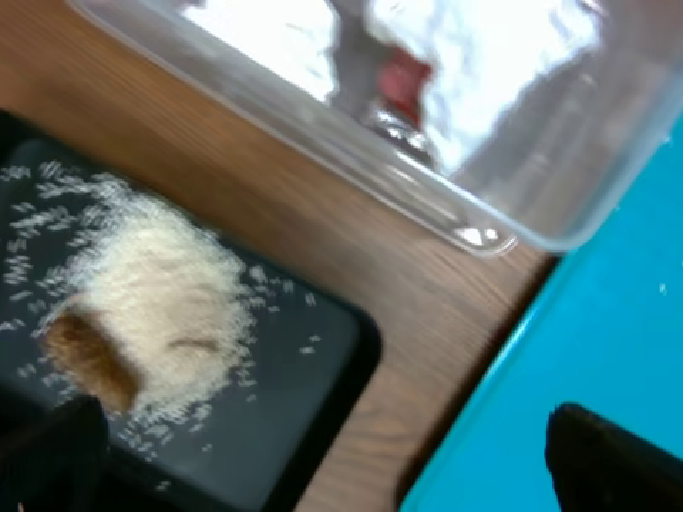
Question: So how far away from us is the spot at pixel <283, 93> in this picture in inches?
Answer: 10.5

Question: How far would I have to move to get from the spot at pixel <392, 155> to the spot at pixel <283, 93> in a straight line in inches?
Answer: 3.0

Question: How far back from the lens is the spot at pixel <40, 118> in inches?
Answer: 11.3

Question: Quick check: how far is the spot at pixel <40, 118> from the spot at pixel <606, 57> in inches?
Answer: 14.3

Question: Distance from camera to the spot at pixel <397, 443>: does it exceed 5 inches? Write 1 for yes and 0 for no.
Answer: 1

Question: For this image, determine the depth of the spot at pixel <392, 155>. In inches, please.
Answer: 11.3

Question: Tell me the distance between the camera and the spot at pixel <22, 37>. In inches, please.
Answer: 11.2

